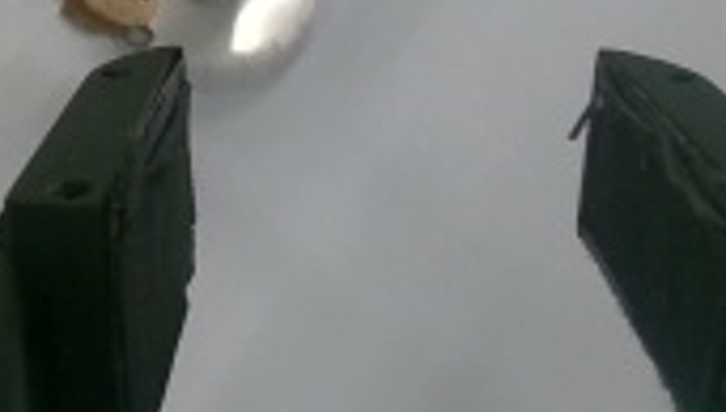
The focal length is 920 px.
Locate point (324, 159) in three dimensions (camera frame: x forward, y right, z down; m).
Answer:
(0.247, -0.010, -0.013)

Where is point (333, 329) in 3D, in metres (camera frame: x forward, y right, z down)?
(0.236, -0.008, 0.031)

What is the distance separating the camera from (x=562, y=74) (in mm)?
269

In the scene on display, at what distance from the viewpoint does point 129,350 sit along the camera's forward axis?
0.267ft

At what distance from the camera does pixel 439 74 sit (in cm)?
26.0

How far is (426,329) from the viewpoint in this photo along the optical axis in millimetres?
242

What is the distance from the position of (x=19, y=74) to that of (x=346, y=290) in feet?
0.33

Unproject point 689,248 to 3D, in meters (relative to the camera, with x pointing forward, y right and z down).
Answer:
(0.088, 0.031, 0.004)

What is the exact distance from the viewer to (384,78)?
256mm

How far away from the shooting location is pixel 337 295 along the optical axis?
23.9 cm

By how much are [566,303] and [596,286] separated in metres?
0.01

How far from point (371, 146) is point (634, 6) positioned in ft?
0.32

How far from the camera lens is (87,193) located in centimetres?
7.9

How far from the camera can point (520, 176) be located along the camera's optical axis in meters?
0.26

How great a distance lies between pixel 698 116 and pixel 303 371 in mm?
155

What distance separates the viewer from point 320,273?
239 mm
